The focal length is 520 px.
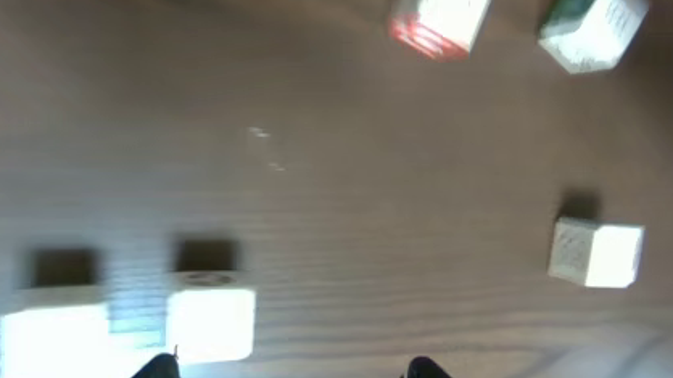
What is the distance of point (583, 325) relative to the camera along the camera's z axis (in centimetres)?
32.3

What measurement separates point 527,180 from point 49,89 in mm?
242

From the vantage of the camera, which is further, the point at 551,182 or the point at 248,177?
the point at 551,182

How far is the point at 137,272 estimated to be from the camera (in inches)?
8.62

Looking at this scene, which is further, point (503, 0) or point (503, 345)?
point (503, 345)

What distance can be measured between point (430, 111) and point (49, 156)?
0.178 m

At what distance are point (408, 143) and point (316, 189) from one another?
5.3cm

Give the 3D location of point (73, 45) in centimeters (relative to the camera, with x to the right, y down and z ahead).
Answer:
(-10.5, -5.8, 20.2)

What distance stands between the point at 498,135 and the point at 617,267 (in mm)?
93

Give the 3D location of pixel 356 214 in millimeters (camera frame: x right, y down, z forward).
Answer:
(9, 13, 257)

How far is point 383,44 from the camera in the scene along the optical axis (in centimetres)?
25.5

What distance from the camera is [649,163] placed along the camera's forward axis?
0.331m

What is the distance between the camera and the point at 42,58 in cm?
19.7

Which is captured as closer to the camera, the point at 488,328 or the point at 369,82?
the point at 369,82

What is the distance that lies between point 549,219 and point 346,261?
0.412ft

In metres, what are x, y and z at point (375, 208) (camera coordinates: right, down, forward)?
(0.019, 0.010, 0.261)

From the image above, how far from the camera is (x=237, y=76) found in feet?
0.750

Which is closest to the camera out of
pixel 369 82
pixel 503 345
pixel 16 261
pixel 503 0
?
pixel 16 261

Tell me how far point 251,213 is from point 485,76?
0.141 m

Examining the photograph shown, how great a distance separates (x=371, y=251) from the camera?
0.861 feet

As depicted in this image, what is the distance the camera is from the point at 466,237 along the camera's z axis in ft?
0.932

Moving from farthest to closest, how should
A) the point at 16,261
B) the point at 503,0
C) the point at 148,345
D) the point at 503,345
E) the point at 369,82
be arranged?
the point at 503,345
the point at 503,0
the point at 369,82
the point at 148,345
the point at 16,261

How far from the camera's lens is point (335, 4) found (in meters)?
0.244
